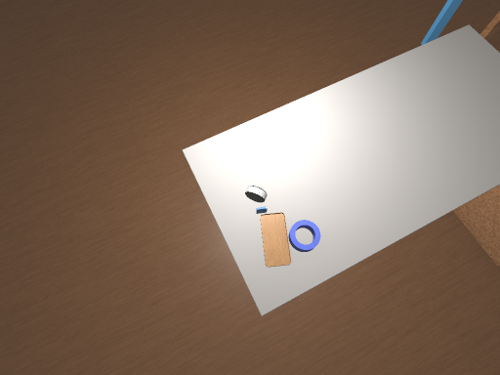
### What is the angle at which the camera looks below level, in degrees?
68

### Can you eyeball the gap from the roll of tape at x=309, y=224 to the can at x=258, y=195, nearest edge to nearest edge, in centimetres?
14.7

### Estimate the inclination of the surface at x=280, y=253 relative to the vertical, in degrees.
90

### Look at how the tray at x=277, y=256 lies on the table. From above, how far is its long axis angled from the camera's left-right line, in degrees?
85

